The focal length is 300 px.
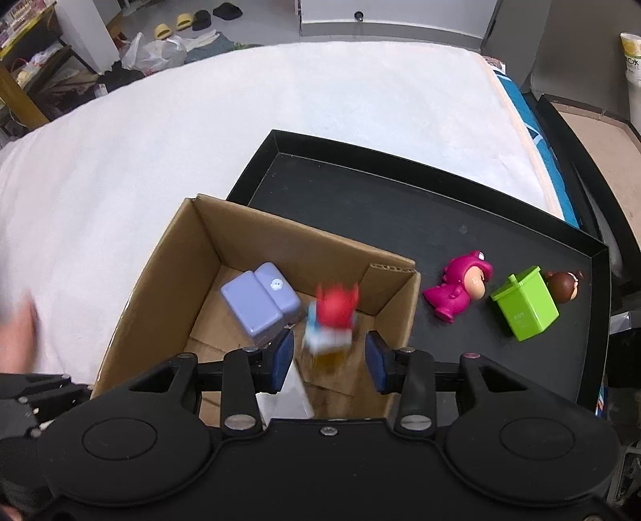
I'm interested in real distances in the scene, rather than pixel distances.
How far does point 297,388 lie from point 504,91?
48.2 cm

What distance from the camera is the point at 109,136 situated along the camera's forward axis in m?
0.349

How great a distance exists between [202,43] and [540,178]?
1.541 metres

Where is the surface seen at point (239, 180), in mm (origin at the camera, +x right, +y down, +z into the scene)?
(-87, -83, 273)

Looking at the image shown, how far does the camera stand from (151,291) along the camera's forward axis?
171mm

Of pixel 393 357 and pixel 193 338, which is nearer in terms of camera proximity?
pixel 393 357

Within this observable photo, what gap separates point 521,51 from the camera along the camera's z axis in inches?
31.66

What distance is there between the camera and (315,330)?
20.5 cm

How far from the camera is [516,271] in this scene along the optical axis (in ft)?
0.860

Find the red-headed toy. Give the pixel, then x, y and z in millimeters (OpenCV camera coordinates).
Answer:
(332, 320), at (2, 37, 202)

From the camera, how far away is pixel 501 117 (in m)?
0.327

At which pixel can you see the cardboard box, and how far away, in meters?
(200, 236), 0.210 meters

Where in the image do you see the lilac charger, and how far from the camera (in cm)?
(260, 303), 20.5 cm

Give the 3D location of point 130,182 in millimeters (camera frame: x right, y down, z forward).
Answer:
(-259, -110, 315)

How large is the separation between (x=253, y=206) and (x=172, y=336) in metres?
0.154

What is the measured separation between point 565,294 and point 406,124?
26.3cm

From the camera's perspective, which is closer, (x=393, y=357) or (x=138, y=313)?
(x=393, y=357)

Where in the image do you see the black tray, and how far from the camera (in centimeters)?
[360,188], 29.8 centimeters

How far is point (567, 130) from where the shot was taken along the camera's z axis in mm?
326

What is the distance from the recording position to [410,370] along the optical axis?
0.273ft

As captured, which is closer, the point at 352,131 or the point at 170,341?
the point at 170,341
